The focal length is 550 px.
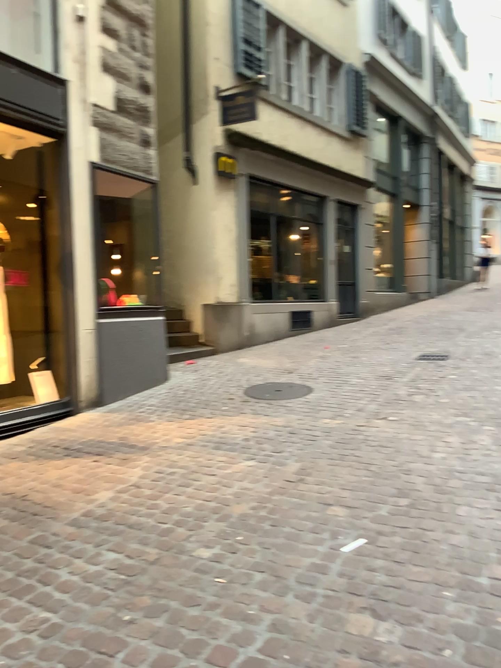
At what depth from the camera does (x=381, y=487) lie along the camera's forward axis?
309cm

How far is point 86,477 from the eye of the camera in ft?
11.7

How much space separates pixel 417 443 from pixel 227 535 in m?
1.64

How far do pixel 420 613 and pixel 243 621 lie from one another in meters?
0.64

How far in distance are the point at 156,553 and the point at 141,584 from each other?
0.25 metres

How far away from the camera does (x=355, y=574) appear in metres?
2.27

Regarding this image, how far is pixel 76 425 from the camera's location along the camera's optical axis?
15.6 feet

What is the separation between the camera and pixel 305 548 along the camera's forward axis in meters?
2.51

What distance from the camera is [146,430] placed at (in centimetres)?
451

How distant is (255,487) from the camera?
127 inches

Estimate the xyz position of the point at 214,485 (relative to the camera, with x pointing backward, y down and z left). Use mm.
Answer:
(-3312, 950, 212)

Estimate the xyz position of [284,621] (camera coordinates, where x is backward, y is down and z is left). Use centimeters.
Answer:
(-202, 107, -13)

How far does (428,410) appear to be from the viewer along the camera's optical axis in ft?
14.8

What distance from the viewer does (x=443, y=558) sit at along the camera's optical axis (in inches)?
91.6

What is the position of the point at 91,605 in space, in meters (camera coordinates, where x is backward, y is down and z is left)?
(-2.21, 1.11, 0.63)

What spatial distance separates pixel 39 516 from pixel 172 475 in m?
0.82
